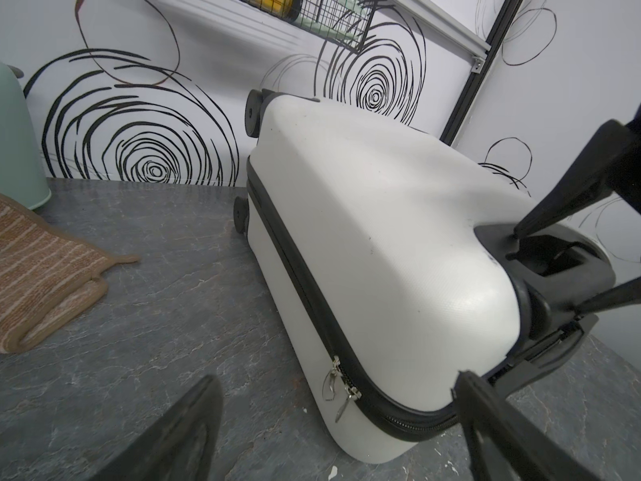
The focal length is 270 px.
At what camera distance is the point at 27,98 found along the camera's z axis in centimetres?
39.2

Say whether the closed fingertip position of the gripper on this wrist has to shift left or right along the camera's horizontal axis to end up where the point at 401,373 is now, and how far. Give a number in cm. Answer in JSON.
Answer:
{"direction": "right", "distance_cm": 4.4}

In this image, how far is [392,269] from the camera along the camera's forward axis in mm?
155

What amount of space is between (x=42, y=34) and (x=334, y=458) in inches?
22.97

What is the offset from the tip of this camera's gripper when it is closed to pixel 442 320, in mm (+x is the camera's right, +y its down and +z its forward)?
(61, -10, 48)

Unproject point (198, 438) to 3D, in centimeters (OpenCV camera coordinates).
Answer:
(-3.8, 5.8, 8.6)

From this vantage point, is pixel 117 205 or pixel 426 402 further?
pixel 117 205

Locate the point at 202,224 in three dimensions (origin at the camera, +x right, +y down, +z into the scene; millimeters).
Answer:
(-184, -24, 436)

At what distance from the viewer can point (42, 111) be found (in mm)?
405

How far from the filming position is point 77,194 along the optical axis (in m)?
0.408

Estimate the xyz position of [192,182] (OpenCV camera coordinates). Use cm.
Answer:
(-24.8, -10.5, 54.5)

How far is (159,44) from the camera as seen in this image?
0.424 meters

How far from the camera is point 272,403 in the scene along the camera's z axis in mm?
258

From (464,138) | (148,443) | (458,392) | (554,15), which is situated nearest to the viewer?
(148,443)

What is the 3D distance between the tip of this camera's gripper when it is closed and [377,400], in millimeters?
100

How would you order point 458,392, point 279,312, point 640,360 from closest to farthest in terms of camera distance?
1. point 458,392
2. point 279,312
3. point 640,360

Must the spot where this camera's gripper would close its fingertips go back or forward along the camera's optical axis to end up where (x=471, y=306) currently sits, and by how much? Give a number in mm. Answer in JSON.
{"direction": "forward", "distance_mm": 49}

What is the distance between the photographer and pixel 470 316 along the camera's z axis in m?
0.143

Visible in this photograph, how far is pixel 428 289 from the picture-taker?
146 mm

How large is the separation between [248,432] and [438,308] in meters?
0.196

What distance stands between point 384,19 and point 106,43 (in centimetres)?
47.3

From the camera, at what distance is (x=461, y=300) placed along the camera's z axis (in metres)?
0.144

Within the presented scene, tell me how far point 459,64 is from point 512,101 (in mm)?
171

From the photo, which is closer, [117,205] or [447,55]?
[117,205]

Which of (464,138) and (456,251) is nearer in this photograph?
(456,251)

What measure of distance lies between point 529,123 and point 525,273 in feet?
2.315

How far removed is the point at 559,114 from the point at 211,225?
2.626 ft
